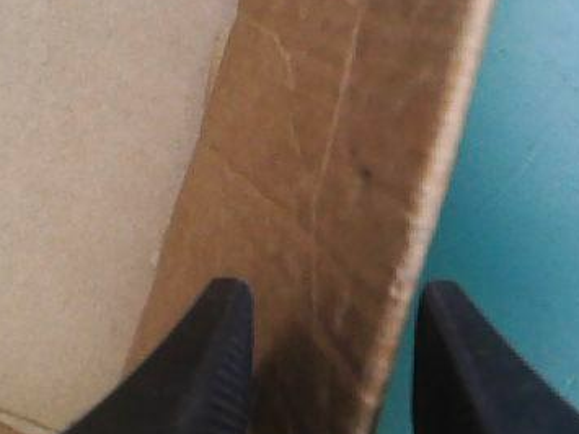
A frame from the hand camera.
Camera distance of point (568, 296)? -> 7.8 inches
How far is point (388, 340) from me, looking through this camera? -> 4.1 inches
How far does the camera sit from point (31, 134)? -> 8.4 inches
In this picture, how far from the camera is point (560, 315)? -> 7.8 inches
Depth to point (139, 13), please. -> 8.0 inches
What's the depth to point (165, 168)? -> 8.2 inches
